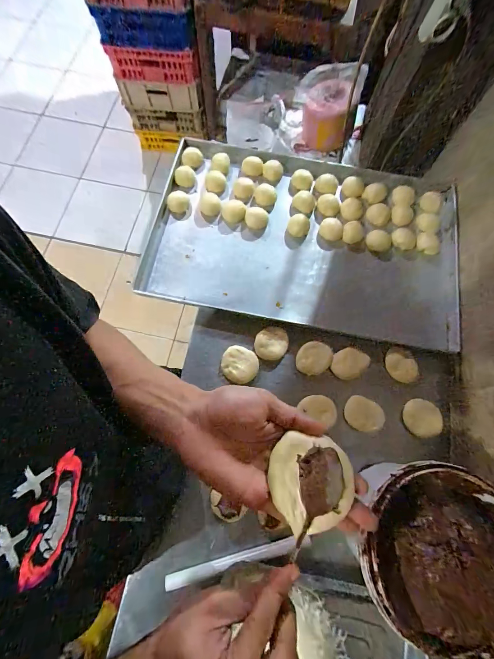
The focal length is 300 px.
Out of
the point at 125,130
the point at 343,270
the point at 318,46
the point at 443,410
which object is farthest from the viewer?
the point at 125,130

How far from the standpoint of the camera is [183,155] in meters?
0.77

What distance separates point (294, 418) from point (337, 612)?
0.49m

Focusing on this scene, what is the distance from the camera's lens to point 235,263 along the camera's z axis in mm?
691

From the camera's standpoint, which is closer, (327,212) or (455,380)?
(455,380)

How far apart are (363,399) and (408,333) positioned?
0.18m

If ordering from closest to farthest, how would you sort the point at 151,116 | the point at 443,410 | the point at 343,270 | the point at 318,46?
the point at 443,410
the point at 343,270
the point at 318,46
the point at 151,116

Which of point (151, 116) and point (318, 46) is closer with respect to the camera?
point (318, 46)

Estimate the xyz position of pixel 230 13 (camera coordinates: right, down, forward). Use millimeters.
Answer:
(-72, -1341, 1260)

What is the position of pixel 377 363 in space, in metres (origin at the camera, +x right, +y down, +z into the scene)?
(0.278, 0.072, 0.631)

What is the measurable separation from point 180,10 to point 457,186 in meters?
1.26

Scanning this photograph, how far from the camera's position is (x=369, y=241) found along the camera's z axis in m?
0.71

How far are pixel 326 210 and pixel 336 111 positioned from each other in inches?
18.13

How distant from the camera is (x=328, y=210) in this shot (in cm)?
73.7

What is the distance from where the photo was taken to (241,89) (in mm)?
1758

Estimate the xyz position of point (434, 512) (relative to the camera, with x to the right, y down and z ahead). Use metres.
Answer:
(0.269, 0.263, 0.427)

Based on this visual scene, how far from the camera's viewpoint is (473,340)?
57.9 cm

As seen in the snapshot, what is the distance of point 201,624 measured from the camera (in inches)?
8.95

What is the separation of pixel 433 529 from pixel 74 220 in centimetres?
194.5

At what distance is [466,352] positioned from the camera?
1.920ft

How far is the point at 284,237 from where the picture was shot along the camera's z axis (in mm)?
710

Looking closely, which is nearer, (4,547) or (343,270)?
(4,547)

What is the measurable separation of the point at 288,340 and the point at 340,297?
16.2 cm
